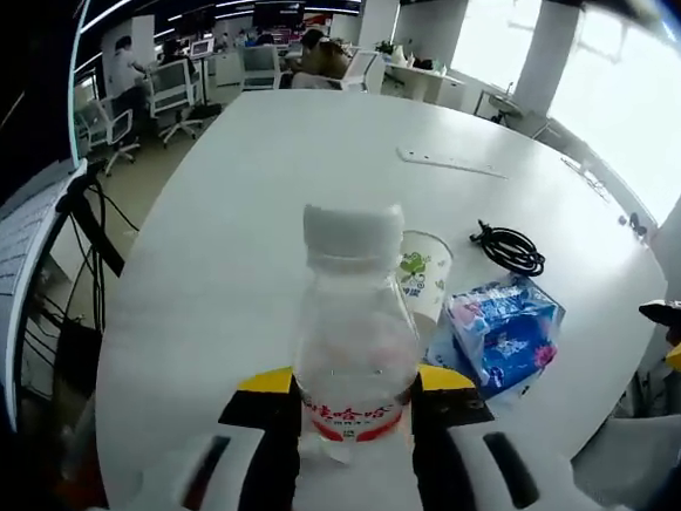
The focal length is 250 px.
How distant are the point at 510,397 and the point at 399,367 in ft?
0.647

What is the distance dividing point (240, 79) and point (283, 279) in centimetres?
281.6

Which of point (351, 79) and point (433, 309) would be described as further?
point (351, 79)

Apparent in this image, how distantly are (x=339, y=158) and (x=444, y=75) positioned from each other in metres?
3.640

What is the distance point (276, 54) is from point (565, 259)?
2.762 meters

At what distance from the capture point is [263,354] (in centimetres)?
19.9

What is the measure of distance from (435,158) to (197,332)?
526 mm

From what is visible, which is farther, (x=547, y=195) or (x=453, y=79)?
(x=453, y=79)

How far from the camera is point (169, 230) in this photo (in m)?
0.280

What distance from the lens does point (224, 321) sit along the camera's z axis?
0.214 metres

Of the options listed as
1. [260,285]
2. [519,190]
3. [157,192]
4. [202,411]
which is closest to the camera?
[202,411]

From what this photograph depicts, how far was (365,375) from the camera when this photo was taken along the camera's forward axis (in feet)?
0.252

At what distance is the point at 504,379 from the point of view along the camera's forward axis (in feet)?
0.552

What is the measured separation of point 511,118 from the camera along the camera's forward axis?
203.1 cm

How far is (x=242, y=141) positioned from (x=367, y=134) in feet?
0.926

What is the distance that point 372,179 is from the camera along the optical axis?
0.390 m

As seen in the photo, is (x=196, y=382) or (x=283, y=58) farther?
(x=283, y=58)

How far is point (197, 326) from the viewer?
206mm

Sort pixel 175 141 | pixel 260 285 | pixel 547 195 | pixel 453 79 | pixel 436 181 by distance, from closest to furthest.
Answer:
pixel 260 285
pixel 436 181
pixel 547 195
pixel 175 141
pixel 453 79

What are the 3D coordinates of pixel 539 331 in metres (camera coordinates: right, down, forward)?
(0.224, 0.085, 0.203)

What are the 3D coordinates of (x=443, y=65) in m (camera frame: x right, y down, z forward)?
(1.501, -2.927, 2.694)

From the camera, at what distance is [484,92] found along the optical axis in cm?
219.8

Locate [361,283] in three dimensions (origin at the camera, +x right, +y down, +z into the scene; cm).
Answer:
(0.6, 0.8, 6.9)
